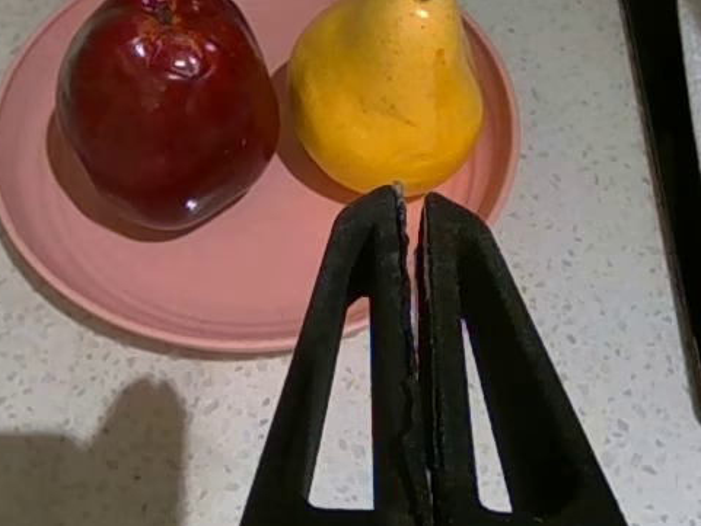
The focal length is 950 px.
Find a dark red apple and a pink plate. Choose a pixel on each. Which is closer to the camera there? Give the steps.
Dark red apple: at (165, 82), depth ≈ 27.8 cm
Pink plate: at (204, 289), depth ≈ 32.2 cm
Comparison: 27.8 < 32.2
Closer: dark red apple
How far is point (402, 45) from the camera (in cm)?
29.2
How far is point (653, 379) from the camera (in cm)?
31.9
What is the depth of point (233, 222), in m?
0.335
